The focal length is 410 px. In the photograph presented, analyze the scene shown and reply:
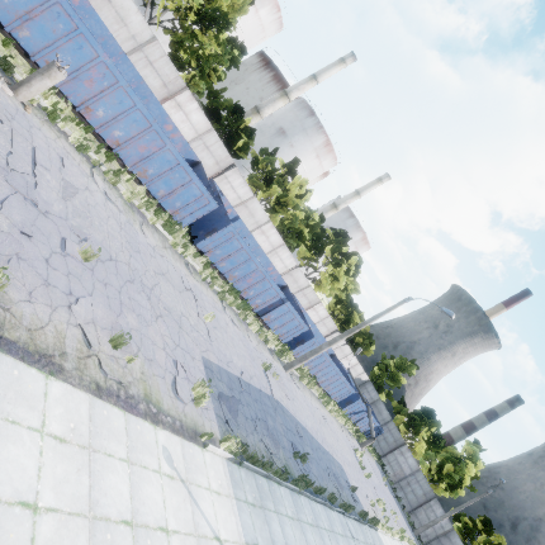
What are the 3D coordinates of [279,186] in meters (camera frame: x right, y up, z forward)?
(0.61, 7.56, 34.58)

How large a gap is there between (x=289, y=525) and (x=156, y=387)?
6.99 m

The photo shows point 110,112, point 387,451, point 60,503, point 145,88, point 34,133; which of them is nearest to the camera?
point 60,503

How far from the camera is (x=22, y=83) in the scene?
10.7 m

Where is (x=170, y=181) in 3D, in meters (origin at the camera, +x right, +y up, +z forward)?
(-4.41, 4.00, 17.31)

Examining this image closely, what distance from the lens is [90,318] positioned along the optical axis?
893cm

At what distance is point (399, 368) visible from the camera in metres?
55.0

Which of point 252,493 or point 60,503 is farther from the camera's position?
point 252,493

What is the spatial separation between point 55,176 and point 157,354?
540 cm

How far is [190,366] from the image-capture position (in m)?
12.6

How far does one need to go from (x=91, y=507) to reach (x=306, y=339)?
23937 mm

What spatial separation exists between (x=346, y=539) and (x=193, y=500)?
12776 mm

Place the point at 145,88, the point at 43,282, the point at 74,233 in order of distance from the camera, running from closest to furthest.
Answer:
1. the point at 43,282
2. the point at 74,233
3. the point at 145,88

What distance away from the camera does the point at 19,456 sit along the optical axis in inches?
228

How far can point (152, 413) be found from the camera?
937 cm

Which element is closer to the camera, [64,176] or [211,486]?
[211,486]

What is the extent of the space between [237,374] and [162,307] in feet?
16.6

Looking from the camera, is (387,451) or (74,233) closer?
(74,233)

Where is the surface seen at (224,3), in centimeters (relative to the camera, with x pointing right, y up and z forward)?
(-262, 1487, 2095)

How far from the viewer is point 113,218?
12842mm

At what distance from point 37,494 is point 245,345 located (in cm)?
1433

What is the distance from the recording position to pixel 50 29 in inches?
480

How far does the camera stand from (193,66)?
91.2 feet
